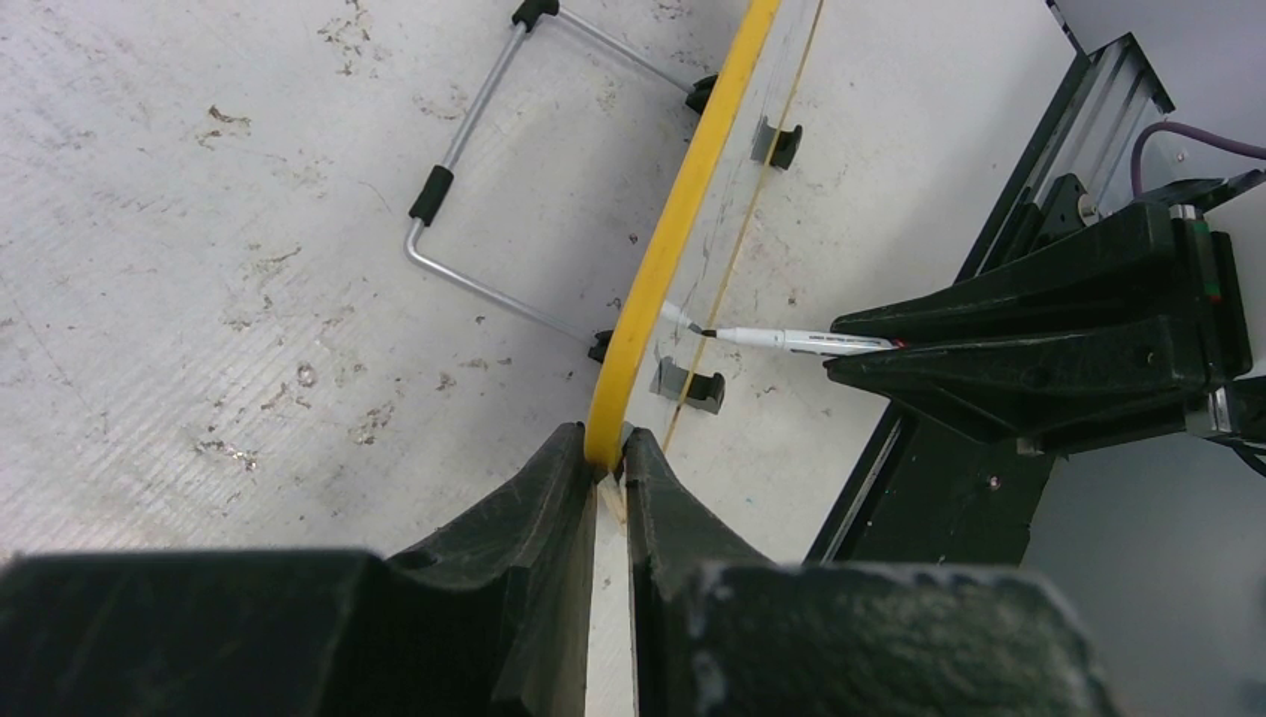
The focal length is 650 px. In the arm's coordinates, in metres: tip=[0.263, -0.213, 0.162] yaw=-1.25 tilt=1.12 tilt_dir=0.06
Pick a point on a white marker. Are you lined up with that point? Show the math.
White marker: at (802, 342)
Where the gripper would land, going straight down: (456, 455)
Offset right in the image ≈ 0.128 m
Offset up in the image ≈ 0.049 m
Image right, in the arm's axes = (cos(yaw), sin(yaw)) = (cos(-1.25), sin(-1.25)) = (0.315, -0.949)
Image up, in the arm's axes = (-sin(yaw), cos(yaw)) = (0.949, 0.315)
Move = offset right · image right + offset up · image up = 0.128 · (0.315, -0.949) + 0.049 · (0.949, 0.315) = (0.087, -0.106) m
Goal = tip + move = (0.263, -0.213) + (0.087, -0.106) = (0.350, -0.319) m
Distance to move = √(0.087² + (-0.106)²) = 0.137 m
Lined up (within 0.02 m)? 0.137 ≥ 0.02, so no
